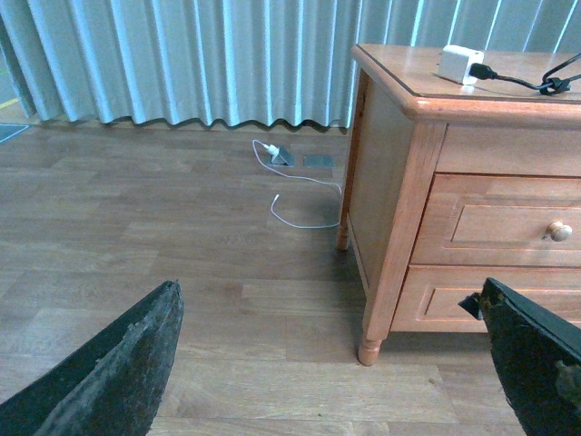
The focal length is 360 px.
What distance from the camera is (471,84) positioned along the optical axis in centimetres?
43.6

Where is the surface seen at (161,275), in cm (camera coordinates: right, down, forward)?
(-31.6, 12.9, 88.4)

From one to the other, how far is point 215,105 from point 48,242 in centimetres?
96.3

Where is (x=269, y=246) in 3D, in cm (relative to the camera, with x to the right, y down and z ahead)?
(-5.7, 6.4, 99.0)

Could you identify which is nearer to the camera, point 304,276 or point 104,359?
point 104,359

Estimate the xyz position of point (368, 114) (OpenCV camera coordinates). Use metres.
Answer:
(0.145, -0.201, 0.673)

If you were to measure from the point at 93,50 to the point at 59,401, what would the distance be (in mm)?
1815

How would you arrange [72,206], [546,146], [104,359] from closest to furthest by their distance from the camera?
[104,359], [546,146], [72,206]

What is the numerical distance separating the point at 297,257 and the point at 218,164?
2.037ft

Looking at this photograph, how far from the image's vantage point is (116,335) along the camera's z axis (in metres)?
0.074

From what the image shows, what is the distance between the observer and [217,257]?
37.34 inches

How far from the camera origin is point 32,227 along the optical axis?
1.025m

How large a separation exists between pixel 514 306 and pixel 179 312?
0.085 m

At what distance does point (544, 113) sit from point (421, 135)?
0.130 metres

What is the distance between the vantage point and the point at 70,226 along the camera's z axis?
3.396 ft

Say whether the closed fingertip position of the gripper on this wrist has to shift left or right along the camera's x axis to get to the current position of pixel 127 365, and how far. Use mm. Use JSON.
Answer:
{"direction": "left", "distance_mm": 42}

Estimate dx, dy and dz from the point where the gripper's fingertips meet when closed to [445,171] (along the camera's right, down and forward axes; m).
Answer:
(0.181, -0.085, 0.340)

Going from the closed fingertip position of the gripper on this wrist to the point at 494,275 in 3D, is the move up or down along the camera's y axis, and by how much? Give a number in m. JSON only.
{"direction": "down", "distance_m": 0.057}

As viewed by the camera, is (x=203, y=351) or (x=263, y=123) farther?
(x=263, y=123)

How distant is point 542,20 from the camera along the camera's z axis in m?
1.376

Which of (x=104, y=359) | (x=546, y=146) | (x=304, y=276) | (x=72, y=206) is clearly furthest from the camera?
(x=72, y=206)

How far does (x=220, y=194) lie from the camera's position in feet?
3.962

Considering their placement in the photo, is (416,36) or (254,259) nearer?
(254,259)

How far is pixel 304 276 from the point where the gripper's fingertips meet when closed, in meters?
0.803

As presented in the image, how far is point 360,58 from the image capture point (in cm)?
63.1

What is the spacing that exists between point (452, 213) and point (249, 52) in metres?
1.343

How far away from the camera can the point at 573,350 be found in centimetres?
7.0
